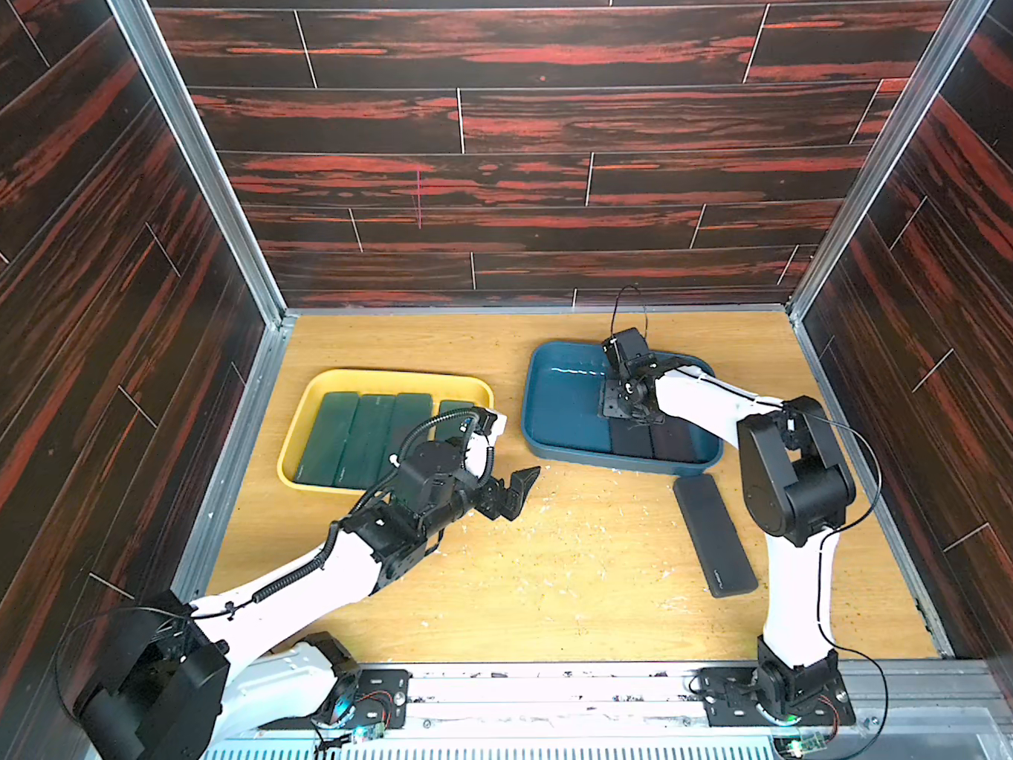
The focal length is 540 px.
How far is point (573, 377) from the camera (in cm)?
112.1
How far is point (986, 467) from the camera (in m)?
0.762
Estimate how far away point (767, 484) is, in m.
0.551
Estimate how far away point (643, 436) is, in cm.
99.5
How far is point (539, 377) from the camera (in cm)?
109.9
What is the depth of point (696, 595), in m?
0.844
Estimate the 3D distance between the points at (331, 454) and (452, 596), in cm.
32.4
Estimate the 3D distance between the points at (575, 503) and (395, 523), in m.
0.384
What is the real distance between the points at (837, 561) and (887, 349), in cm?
54.6
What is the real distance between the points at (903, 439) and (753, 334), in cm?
35.0
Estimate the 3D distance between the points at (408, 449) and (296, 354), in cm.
66.3
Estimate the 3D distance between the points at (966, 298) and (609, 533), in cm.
63.6
